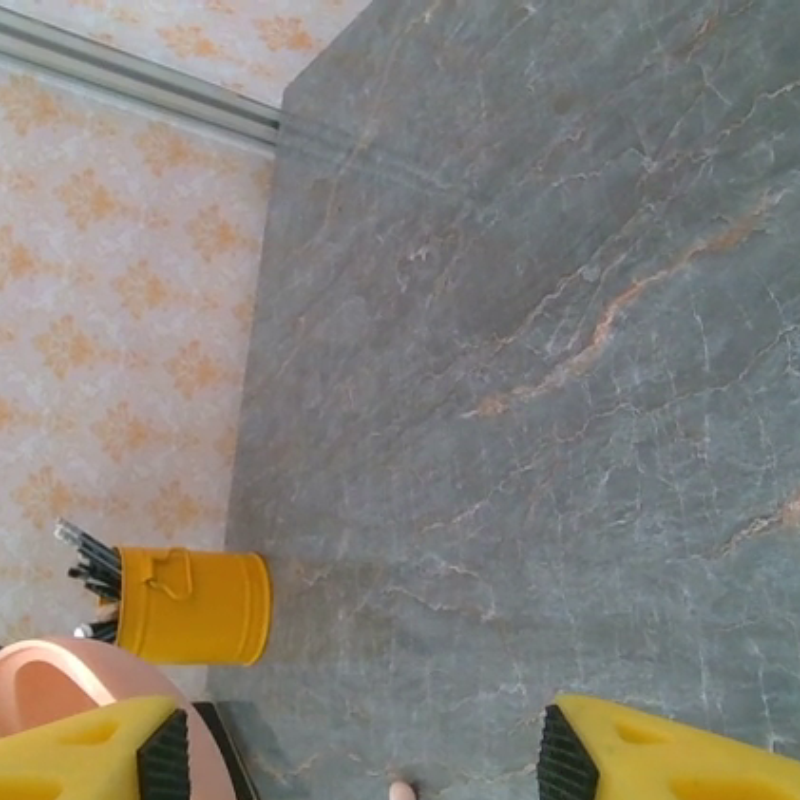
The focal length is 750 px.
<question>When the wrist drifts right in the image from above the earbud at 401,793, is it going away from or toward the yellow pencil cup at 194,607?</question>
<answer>Away from.</answer>
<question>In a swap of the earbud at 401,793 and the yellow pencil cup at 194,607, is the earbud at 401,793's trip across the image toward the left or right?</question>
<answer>Left.</answer>
